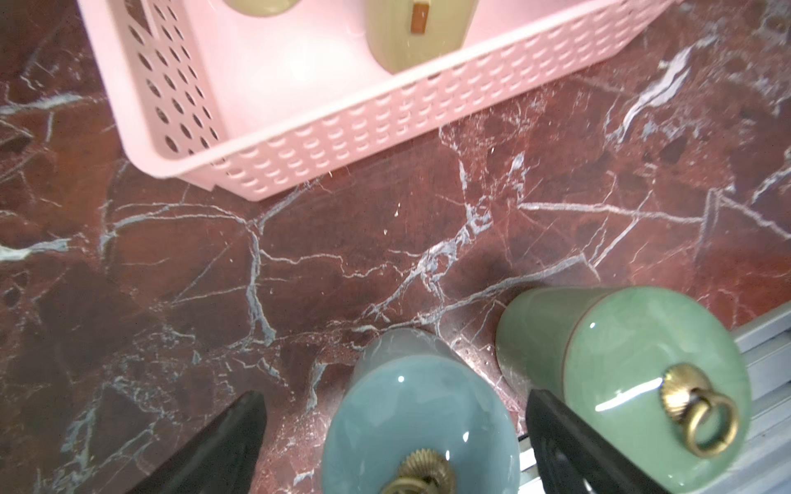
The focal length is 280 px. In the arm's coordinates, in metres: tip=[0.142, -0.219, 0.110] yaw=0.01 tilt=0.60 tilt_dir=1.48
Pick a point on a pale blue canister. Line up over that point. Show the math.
Pale blue canister: pixel (419, 410)
Going straight down, the gripper lands at: (393, 389)
Error right in the image ≈ 0.010 m
Error up in the image ≈ -0.006 m
Image right, in the arm's axes = (cos(yaw), sin(yaw)) = (cos(0.01), sin(0.01)) = (1.000, 0.010)
Image up, in the arm's axes = (-sin(yaw), cos(yaw)) = (-0.010, 1.000)
Move = error right × image right + error up × image up = 0.010 × (1.000, 0.010) + (-0.006) × (-0.010, 1.000) = (0.010, -0.006) m
New position = tip + move = (0.142, -0.219) + (0.010, -0.006) = (0.152, -0.225) m
Distance to move = √(0.010² + (-0.006)²) = 0.012 m
Lined up already (within 0.02 m)? 0.012 < 0.02, so yes
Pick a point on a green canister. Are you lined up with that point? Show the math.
Green canister: pixel (621, 364)
Going straight down, the gripper lands at: (393, 389)
Error right in the image ≈ 0.092 m
Error up in the image ≈ 0.007 m
Image right, in the arm's axes = (cos(yaw), sin(yaw)) = (cos(0.01), sin(0.01)) = (1.000, 0.010)
Image up, in the arm's axes = (-sin(yaw), cos(yaw)) = (-0.010, 1.000)
Move = error right × image right + error up × image up = 0.092 × (1.000, 0.010) + 0.007 × (-0.010, 1.000) = (0.092, 0.008) m
New position = tip + move = (0.142, -0.219) + (0.092, 0.008) = (0.234, -0.211) m
Distance to move = √(0.092² + 0.008²) = 0.092 m
Lined up (within 0.02 m)? 0.092 ≥ 0.02, so no
